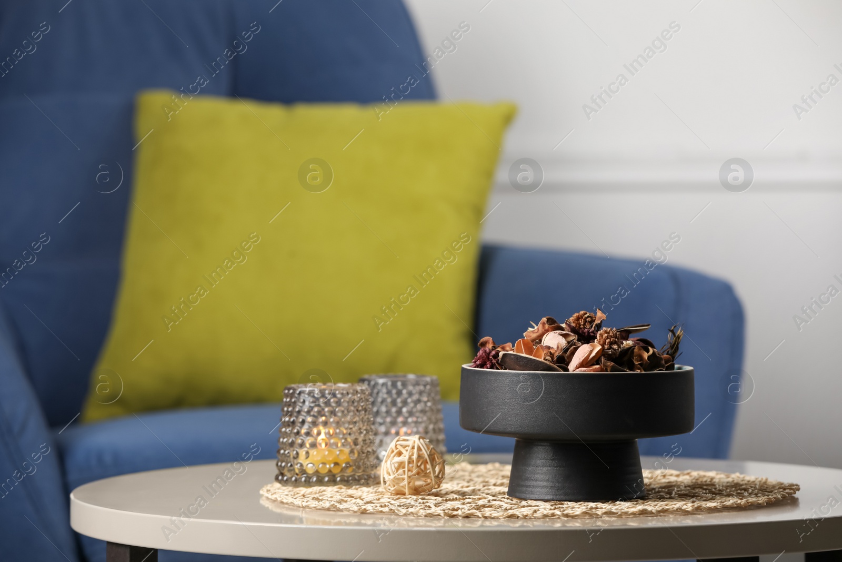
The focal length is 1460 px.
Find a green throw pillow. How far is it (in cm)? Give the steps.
Position in the image: (296, 249)
Edges: (113, 317), (494, 165)
Span in pixels = √((494 - 113)² + (317 - 165)²) = 410 px
Physical span ≈ 47.9 cm
Distance = focal length · physical span / span in pixels = 1460 · 47.9 / 410 = 170.6 cm
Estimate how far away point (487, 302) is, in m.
1.745
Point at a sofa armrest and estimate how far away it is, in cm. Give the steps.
Position in the image: (629, 304)
Edges: (482, 251), (740, 375)
Span in pixels = √((740 - 482)² + (375 - 251)²) = 286 px
Physical span ≈ 29.1 cm
Distance = focal length · physical span / span in pixels = 1460 · 29.1 / 286 = 148.6 cm
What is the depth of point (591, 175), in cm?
227.8
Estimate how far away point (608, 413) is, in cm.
96.5
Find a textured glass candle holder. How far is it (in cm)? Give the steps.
Position in the image: (327, 436)
Edges: (323, 384), (329, 484)
Span in pixels = √((329 - 323)² + (484 - 384)²) = 100 px
Physical span ≈ 7.4 cm
Distance = focal length · physical span / span in pixels = 1460 · 7.4 / 100 = 108.0 cm
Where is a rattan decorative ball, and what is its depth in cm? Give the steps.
Position in the image: (412, 467)
Edges: (380, 475), (443, 459)
Span in pixels = √((443 - 380)² + (475 - 459)²) = 65 px
Physical span ≈ 4.6 cm
Distance = focal length · physical span / span in pixels = 1460 · 4.6 / 65 = 103.3 cm
